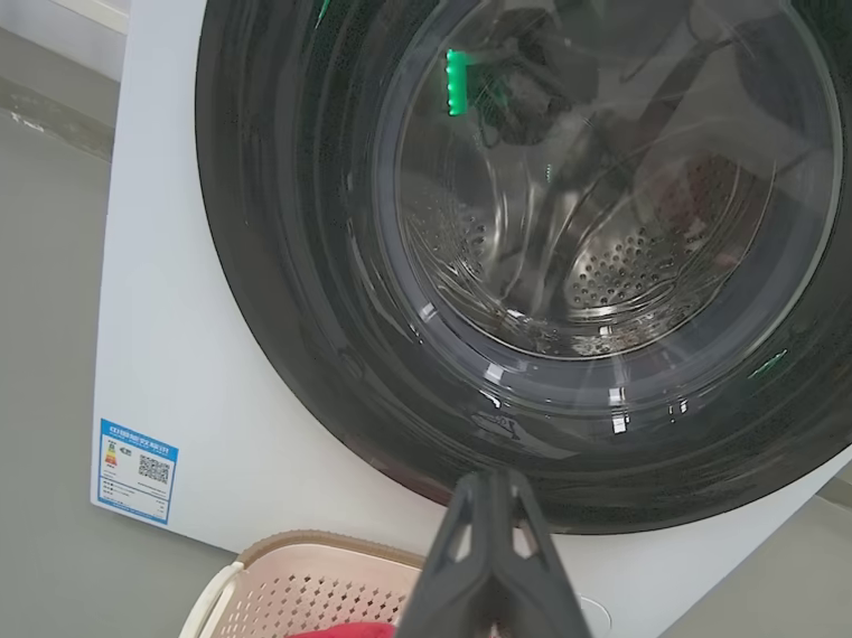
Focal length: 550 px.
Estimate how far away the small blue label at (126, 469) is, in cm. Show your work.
Physical span ≈ 6.7 cm
Endpoints: (97, 460), (173, 485)
Apparent span = √((173 - 97)² + (485 - 460)²) = 80 px
Distance from the camera = focal length × physical span / apparent span = 550 × 6.7 / 80 = 46.1 cm
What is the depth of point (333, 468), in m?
0.451
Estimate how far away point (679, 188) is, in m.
0.354
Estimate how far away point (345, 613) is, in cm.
47.4
